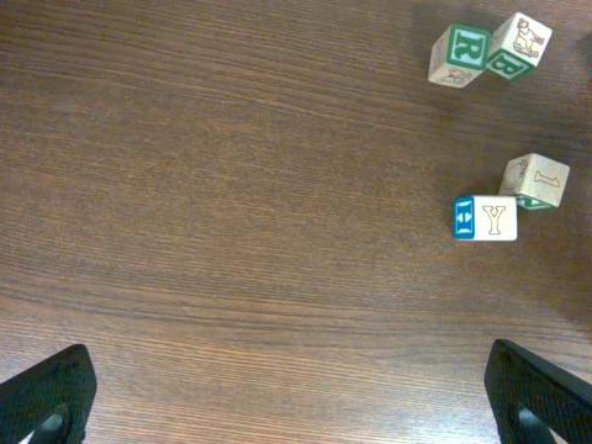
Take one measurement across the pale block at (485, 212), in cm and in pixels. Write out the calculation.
Physical size ≈ 2.9 cm
Opposite edges: (485, 196), (485, 239)
Size in the image = 239 - 196 = 43 px
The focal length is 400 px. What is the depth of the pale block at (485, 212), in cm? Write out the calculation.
Distance = focal length × physical size / size in the image = 400 × 2.9 / 43 = 27.0 cm
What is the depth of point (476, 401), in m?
0.294
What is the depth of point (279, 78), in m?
0.299
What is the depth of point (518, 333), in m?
0.300
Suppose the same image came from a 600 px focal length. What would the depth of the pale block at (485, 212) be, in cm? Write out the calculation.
Distance = focal length × physical size / size in the image = 600 × 2.9 / 43 = 40.5 cm
